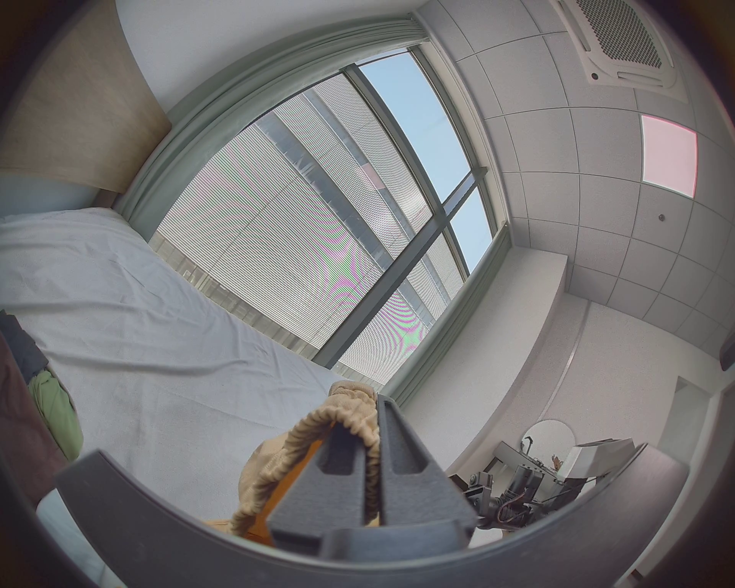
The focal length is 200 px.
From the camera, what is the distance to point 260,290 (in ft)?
3.662

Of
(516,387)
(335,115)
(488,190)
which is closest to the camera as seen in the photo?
(335,115)

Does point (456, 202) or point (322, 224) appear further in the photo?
point (456, 202)

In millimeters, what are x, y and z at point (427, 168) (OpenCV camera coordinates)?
(539, -1125, 1550)

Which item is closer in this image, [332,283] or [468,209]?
[332,283]

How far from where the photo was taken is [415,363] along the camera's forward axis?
1.802 meters

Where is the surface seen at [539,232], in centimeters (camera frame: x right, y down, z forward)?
(213.9, -76.4, 192.8)

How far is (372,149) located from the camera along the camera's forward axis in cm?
124.3

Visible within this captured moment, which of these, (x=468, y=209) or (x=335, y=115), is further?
(x=468, y=209)

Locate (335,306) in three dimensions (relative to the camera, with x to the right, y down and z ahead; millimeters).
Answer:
(-232, 89, 1453)

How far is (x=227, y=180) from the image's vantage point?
0.830m

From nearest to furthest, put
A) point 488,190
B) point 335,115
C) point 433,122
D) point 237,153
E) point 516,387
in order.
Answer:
point 237,153 → point 335,115 → point 433,122 → point 516,387 → point 488,190

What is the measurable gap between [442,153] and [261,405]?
227.1 cm

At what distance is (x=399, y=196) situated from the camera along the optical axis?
149.3cm

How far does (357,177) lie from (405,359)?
165.2 centimetres

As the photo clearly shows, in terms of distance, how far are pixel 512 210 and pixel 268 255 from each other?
265.7cm

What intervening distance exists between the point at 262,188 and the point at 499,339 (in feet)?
7.908

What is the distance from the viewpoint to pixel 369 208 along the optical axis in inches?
54.29

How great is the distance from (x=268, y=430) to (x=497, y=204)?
9.631 ft

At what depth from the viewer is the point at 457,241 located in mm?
1907

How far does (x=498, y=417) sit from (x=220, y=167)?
125.51 inches

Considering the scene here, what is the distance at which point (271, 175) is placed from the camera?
96.3 cm

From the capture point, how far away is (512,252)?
2339 millimetres
